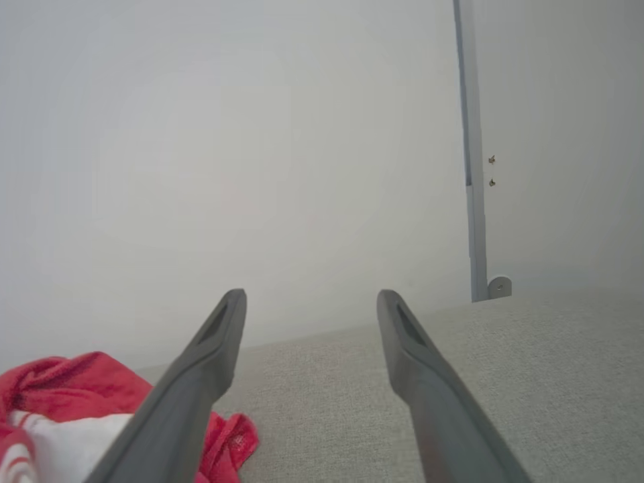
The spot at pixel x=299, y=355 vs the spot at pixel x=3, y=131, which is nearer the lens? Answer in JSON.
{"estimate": "spot at pixel x=299, y=355"}
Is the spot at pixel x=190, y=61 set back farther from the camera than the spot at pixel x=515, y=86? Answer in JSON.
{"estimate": false}
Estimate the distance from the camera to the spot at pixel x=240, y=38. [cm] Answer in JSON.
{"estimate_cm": 41.2}
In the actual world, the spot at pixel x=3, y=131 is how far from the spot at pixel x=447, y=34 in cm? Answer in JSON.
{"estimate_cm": 61.5}
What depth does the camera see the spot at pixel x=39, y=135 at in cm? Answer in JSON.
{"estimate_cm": 43.0}
